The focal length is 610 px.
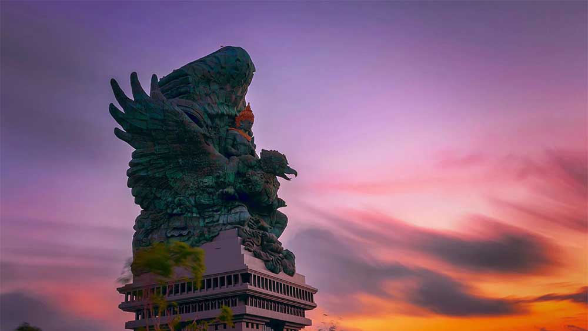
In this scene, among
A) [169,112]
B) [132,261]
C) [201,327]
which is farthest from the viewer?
[169,112]

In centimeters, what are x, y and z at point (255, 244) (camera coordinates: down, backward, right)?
(1023, -7938, -500)

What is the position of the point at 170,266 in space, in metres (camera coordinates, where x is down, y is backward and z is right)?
(7.34, -44.62, -8.99)

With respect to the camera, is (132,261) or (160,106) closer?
(132,261)

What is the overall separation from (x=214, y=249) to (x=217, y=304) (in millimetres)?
6849

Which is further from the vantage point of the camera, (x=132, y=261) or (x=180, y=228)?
(x=180, y=228)

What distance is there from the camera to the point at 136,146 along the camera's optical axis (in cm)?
7875

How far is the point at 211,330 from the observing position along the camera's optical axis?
73.9 m

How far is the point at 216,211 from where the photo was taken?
79812 millimetres

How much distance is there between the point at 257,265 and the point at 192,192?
41.1 feet

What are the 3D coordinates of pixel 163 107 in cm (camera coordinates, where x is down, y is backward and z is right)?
(-717, -7606, -1620)

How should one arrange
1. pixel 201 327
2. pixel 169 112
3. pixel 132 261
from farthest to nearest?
1. pixel 169 112
2. pixel 201 327
3. pixel 132 261

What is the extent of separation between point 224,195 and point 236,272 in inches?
402

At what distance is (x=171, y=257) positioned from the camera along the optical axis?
44.9 metres

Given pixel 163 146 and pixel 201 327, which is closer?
pixel 201 327

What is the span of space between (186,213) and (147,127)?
12113mm

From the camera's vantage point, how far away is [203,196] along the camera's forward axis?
78750 millimetres

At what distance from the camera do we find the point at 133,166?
259ft

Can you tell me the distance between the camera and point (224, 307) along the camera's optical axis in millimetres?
53344

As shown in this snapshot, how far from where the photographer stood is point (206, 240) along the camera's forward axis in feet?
256

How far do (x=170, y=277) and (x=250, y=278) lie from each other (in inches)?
1156

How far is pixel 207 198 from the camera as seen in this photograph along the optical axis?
7888cm

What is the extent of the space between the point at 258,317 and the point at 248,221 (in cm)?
1221
